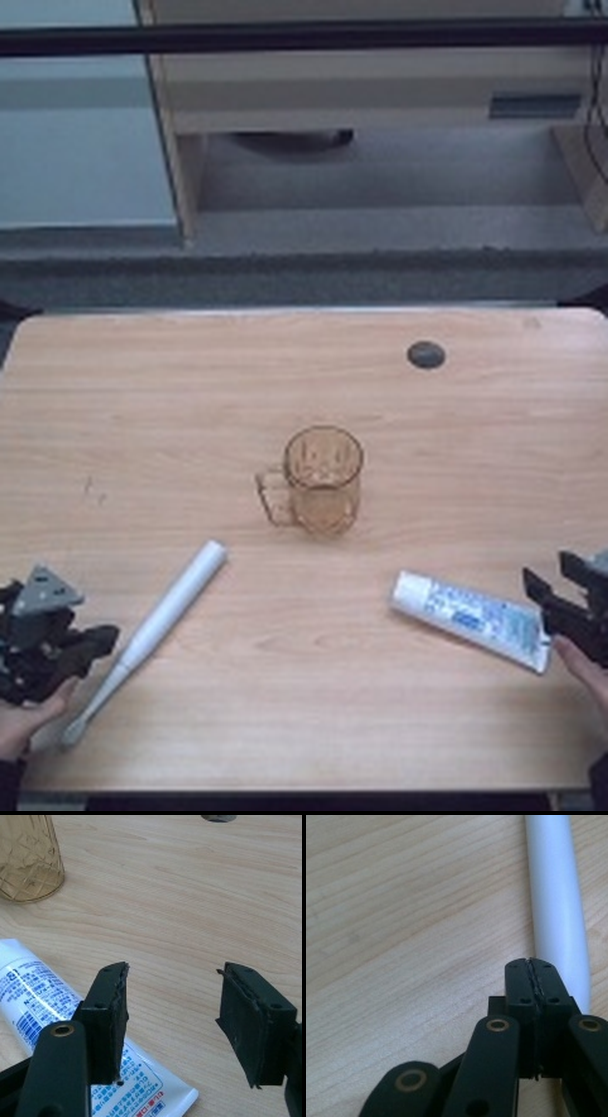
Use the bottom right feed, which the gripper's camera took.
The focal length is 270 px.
- Seen from the camera, which is farther off, the white tube at (x=555, y=903) or the surface at (x=340, y=903)? Reply in plain English.
- My answer is the surface at (x=340, y=903).
- Seen from the camera, which is farther off, the surface at (x=399, y=922) or the surface at (x=341, y=1068)? Reply in plain English.
- My answer is the surface at (x=399, y=922).
- Seen from the camera, which is farther off, the surface at (x=446, y=977) or the surface at (x=477, y=1067)? Reply in plain English.
- My answer is the surface at (x=446, y=977).
- Seen from the camera, which is farther off, the surface at (x=358, y=1028) or the surface at (x=473, y=1048)? Reply in plain English.
- My answer is the surface at (x=358, y=1028).
- How far do you reckon the white tube at (x=555, y=903) is from the surface at (x=477, y=1067)? Reply in plain English.
- Around 10.1 cm.
- How far apart, point to point, are the surface at (x=358, y=1028) and the surface at (x=446, y=977)? Reply in plain English.
- The distance is about 4.5 cm.
